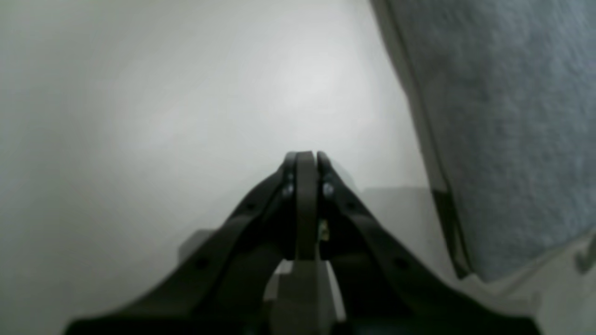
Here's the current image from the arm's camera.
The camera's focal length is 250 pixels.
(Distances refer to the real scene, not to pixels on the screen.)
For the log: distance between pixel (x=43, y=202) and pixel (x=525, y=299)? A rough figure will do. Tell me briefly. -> The estimated distance from pixel (x=525, y=299) to pixel (x=43, y=202) is 10in.
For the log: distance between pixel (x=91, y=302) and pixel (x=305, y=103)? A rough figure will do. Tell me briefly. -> The estimated distance from pixel (x=305, y=103) to pixel (x=91, y=302) is 6in.
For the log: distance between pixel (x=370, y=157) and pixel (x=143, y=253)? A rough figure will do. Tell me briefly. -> The estimated distance from pixel (x=143, y=253) to pixel (x=370, y=157) is 5in.
